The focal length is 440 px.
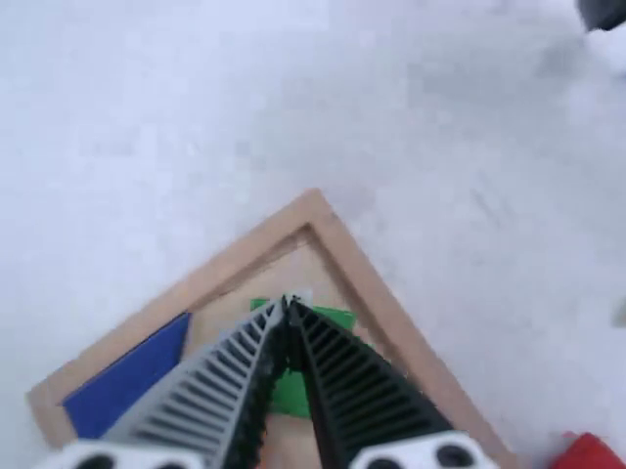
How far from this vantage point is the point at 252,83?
0.18m

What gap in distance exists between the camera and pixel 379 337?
0.505ft

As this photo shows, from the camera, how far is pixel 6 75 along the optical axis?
19.0 centimetres

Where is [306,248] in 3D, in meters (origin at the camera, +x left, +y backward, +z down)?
(0.002, -0.163, 0.005)

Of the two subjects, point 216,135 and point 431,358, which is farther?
point 216,135

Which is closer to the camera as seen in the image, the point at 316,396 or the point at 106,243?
the point at 316,396

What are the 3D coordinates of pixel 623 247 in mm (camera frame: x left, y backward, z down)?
(-112, -160, 5)

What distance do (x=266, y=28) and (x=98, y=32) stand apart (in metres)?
0.07

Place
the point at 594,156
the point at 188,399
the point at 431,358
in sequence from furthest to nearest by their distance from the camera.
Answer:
the point at 594,156 → the point at 431,358 → the point at 188,399

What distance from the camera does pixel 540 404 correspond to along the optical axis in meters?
0.15

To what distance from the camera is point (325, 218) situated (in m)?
0.16

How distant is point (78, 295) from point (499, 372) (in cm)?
15.3

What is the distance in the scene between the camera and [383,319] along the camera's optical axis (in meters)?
0.15

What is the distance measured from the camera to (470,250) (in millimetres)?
162

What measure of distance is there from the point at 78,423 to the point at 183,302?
0.167 ft

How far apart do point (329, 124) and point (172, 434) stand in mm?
130

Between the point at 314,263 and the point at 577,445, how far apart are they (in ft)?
0.34

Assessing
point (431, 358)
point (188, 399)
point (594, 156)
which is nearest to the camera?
point (188, 399)

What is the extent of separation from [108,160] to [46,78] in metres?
0.05

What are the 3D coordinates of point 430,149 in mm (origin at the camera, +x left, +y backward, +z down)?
(-46, -172, -33)

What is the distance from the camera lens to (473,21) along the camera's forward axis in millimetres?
184

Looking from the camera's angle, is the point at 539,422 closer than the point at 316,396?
No

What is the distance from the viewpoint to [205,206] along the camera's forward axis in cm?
17.1
